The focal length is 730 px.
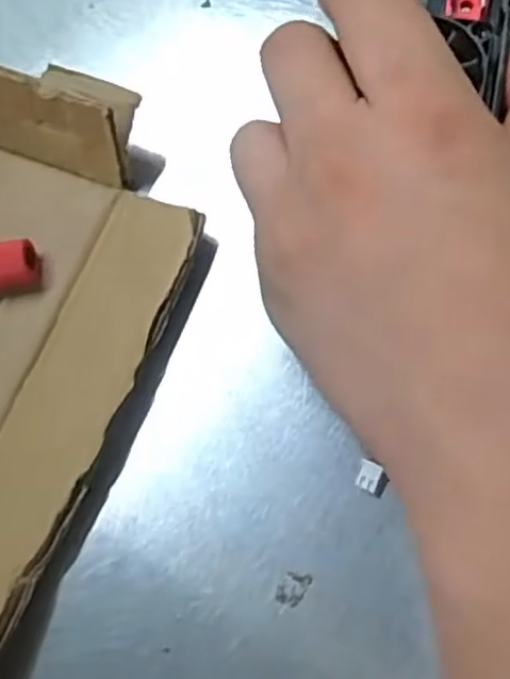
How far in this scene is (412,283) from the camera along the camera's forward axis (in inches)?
6.32

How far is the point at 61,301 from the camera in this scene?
0.24m

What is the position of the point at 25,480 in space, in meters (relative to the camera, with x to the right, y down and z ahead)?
(-0.091, 0.055, 0.304)

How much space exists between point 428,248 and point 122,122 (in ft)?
0.38

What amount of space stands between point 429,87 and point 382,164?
21 millimetres

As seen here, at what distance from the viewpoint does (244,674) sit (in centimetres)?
32.8

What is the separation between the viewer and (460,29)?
0.21 meters

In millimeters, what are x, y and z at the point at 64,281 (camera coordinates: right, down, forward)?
(-61, -20, 239)

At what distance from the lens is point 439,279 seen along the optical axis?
16.0 cm

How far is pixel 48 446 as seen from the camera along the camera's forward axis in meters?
0.32

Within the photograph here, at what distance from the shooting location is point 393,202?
16.0 cm

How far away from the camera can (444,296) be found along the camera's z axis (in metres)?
0.16

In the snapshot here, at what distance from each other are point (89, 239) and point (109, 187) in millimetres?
19

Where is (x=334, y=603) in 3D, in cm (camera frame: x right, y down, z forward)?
(4.0, 12.6, 36.3)

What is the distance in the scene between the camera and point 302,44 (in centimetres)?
18.9

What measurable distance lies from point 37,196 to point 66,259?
0.081 feet
